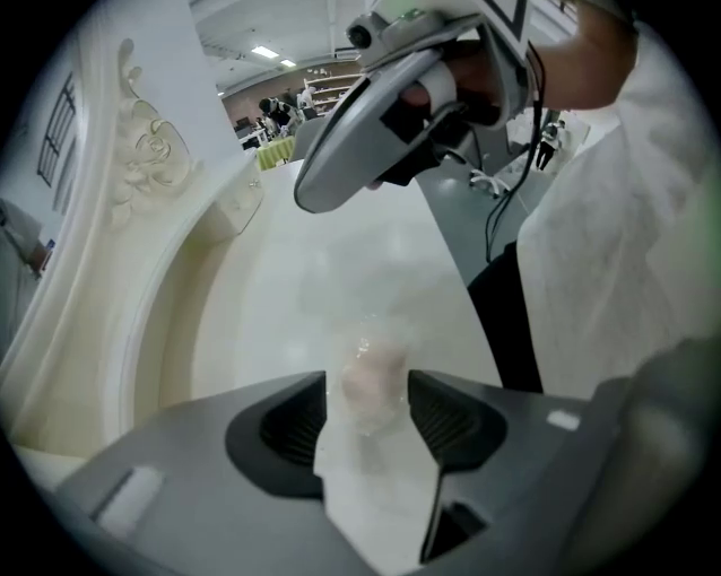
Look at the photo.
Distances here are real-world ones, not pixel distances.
Input: How long would a straight line from the spot at column 366, row 169 to the spot at column 223, row 337 be? Reply in plain English.
Output: About 213 mm, straight-line.
Input: So how far away from us is the spot at column 223, row 337 in this picture? Reply in plain English.
Output: 159 mm or so.
Input: Any idea how far the spot at column 454, row 313 is from the spot at column 240, row 166? Reply in plain English.
Output: About 370 mm apart.
Input: how about the spot at column 408, row 302, is it farther than 200 mm from the camera
Return a boolean.
Output: false
Input: What's the 3D distance the spot at column 409, row 341 to the spot at column 408, row 302? Reply in plain English.
Output: Around 38 mm.
